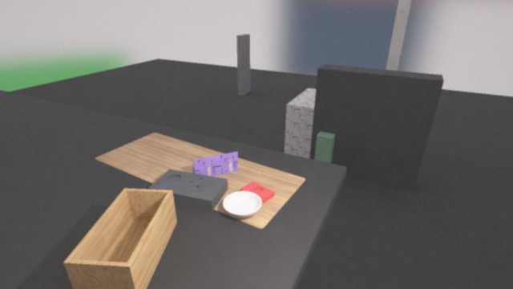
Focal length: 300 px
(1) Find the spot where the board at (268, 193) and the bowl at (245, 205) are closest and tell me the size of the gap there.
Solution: ~0.8 cm
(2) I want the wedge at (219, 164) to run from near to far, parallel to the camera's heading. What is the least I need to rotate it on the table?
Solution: ~66°
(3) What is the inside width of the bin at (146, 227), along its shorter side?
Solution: ~8.0 cm
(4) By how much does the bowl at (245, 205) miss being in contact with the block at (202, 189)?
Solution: ~2.0 cm
